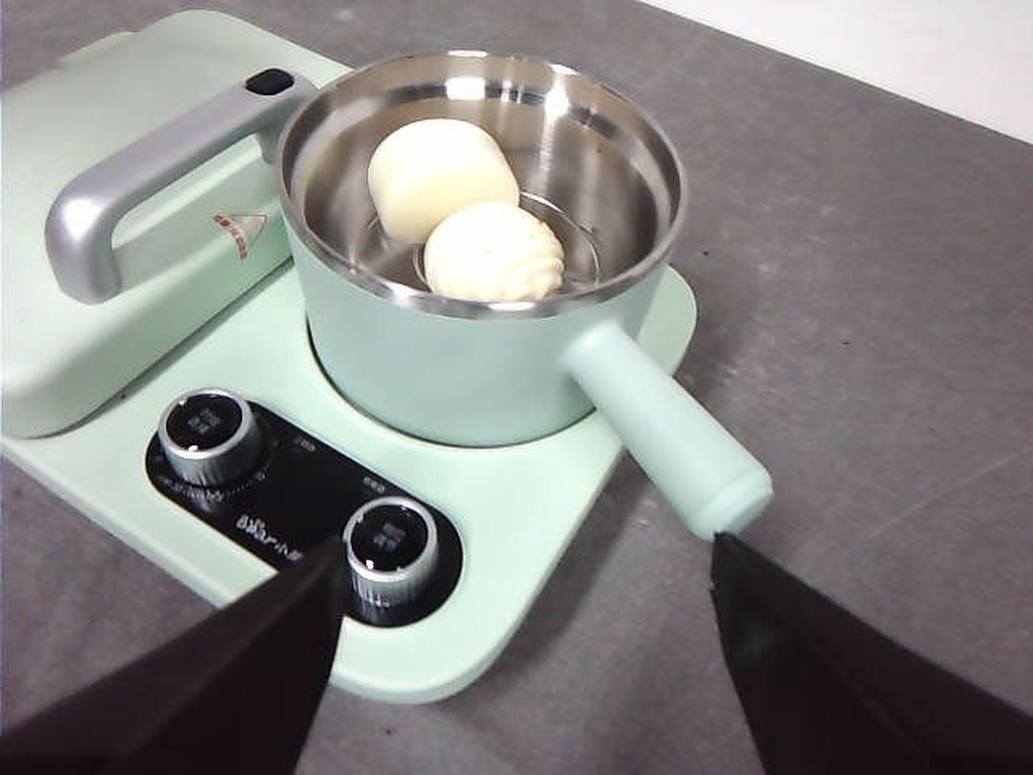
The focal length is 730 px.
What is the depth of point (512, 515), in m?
0.285
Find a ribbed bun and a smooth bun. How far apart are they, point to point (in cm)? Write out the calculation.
Ribbed bun: at (493, 252), depth ≈ 28.1 cm
Smooth bun: at (439, 173), depth ≈ 30.3 cm
Difference in the image plane ≈ 4.3 cm
Depth difference = 30.3 − 28.1 = 2.2 cm
Distance = √(difference in the image plane² + depth difference²) = √(4.3² + 2.2²) = 4.8 cm
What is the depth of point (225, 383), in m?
0.308
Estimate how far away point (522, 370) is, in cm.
26.3
